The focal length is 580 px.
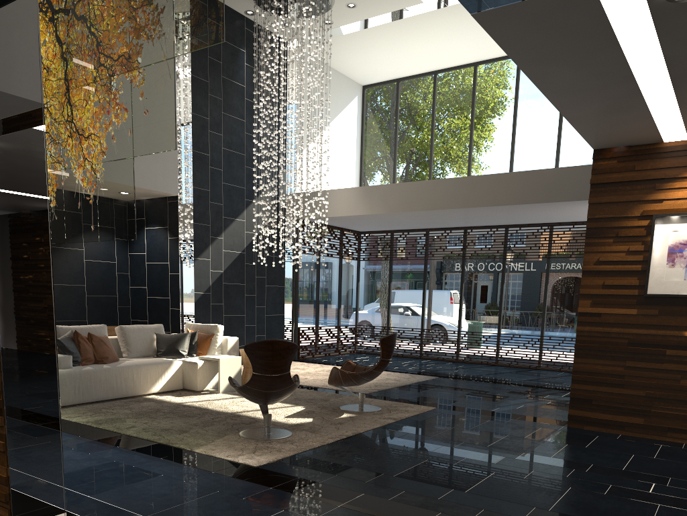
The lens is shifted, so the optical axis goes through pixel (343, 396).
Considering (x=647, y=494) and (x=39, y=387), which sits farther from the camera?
(x=647, y=494)

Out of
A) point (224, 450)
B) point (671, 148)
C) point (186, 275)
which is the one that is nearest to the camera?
point (224, 450)

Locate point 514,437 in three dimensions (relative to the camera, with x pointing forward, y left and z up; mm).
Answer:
(5644, -1666, -388)

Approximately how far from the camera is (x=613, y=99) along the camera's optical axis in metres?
4.32

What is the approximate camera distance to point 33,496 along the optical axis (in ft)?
10.7

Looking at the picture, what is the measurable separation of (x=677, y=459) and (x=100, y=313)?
8568 mm

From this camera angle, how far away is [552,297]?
11164 mm

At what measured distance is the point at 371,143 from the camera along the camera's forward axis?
12933 mm

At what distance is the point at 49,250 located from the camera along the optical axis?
3.18m

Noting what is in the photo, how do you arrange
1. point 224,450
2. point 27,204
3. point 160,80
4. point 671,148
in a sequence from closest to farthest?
point 27,204 → point 160,80 → point 224,450 → point 671,148

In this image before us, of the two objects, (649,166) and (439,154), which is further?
(439,154)

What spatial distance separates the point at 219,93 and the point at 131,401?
573 centimetres

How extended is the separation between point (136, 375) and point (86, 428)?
64.7 inches

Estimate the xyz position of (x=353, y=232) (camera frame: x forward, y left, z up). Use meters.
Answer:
(13.03, -0.22, 3.70)

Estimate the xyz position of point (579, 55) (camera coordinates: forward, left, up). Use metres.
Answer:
(3.57, -1.46, 2.10)

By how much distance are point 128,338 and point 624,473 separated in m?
6.04

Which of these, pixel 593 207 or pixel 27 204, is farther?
pixel 593 207

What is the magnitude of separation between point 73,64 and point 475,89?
924 centimetres

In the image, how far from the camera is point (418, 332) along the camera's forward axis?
12.9 m

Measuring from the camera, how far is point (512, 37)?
336 cm

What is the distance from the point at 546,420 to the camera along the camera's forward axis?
6504 millimetres

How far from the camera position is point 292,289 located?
11671 millimetres

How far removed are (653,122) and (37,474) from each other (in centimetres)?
534
